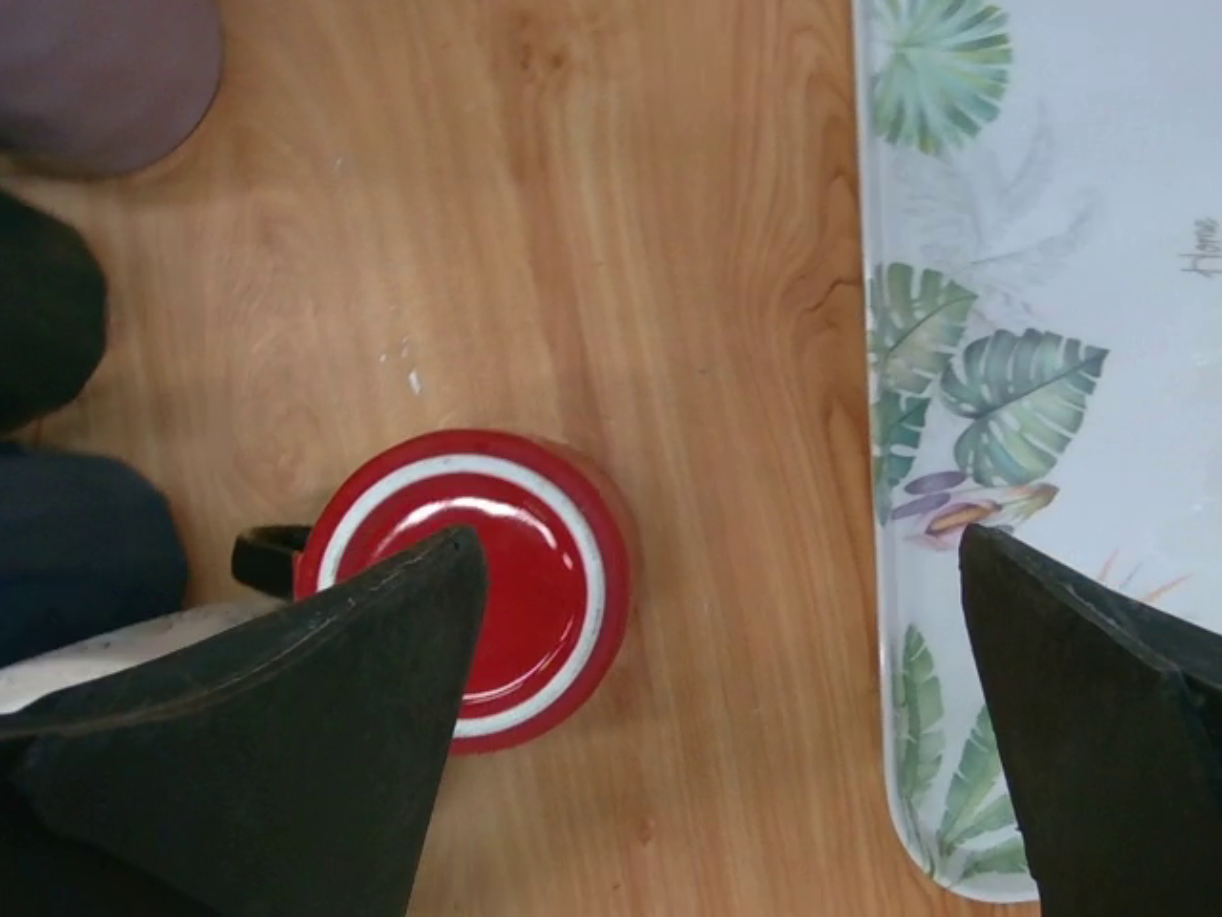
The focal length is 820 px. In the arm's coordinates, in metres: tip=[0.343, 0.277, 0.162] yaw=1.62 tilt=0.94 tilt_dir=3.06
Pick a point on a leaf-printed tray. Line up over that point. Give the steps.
Leaf-printed tray: at (1167, 172)
Going straight down, the gripper lands at: (647, 526)
Offset right in the image ≈ 0.198 m
Offset up in the image ≈ 0.131 m
Image right, in the arm's axes = (cos(yaw), sin(yaw)) = (cos(1.62), sin(1.62)) = (-0.049, 0.999)
Image up, in the arm's axes = (-sin(yaw), cos(yaw)) = (-0.999, -0.049)
Move = offset right × image right + offset up × image up = 0.198 × (-0.049, 0.999) + 0.131 × (-0.999, -0.049) = (-0.141, 0.191) m
New position = tip + move = (0.343, 0.277) + (-0.141, 0.191) = (0.202, 0.468) m
Length of the move = √((-0.141)² + 0.191²) = 0.237 m
Lined up to begin with (within 0.02 m)? 0.237 ≥ 0.02, so no
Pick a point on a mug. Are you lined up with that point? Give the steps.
Mug: at (497, 482)
Going straight down, the gripper lands at: (647, 526)
Offset right in the image ≈ -0.042 m
Offset up in the image ≈ 0.015 m
Image right, in the arm's axes = (cos(yaw), sin(yaw)) = (cos(1.62), sin(1.62)) = (-0.049, 0.999)
Image up, in the arm's axes = (-sin(yaw), cos(yaw)) = (-0.999, -0.049)
Move = offset right × image right + offset up × image up = -0.042 × (-0.049, 0.999) + 0.015 × (-0.999, -0.049) = (-0.013, -0.043) m
New position = tip + move = (0.343, 0.277) + (-0.013, -0.043) = (0.330, 0.234) m
Length of the move = √((-0.013)² + (-0.043)²) = 0.045 m
Lined up (within 0.02 m)? 0.045 ≥ 0.02, so no
